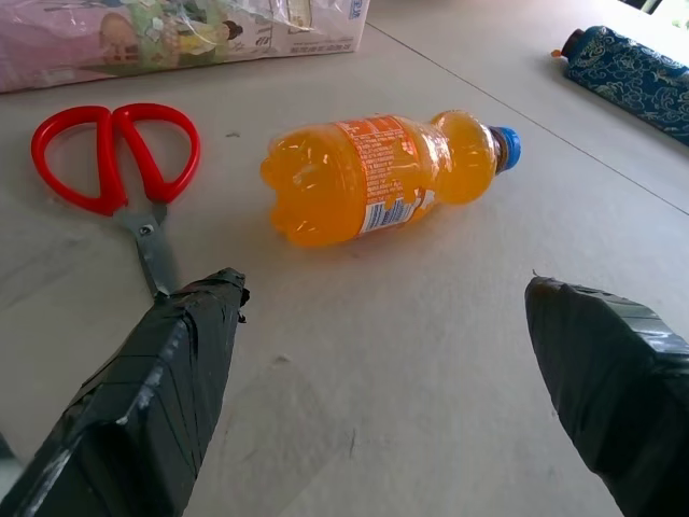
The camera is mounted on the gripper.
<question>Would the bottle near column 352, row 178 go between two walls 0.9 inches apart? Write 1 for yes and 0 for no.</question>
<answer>0</answer>
